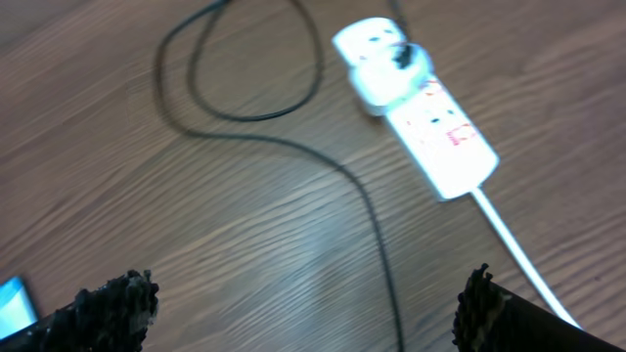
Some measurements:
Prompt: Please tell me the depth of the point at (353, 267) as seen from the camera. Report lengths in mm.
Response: Around 306 millimeters.

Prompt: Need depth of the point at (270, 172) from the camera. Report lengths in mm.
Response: Around 340 millimeters.

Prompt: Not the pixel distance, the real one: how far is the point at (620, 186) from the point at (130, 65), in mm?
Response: Around 547 millimeters.

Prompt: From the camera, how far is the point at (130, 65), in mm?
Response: Around 398 millimeters.

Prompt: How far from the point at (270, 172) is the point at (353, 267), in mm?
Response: Around 129 millimeters.

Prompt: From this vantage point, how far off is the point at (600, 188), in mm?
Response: Around 293 millimeters.

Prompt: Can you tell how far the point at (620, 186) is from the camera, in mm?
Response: Around 292 millimeters.

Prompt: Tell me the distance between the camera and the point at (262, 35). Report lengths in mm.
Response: Around 381 millimeters.

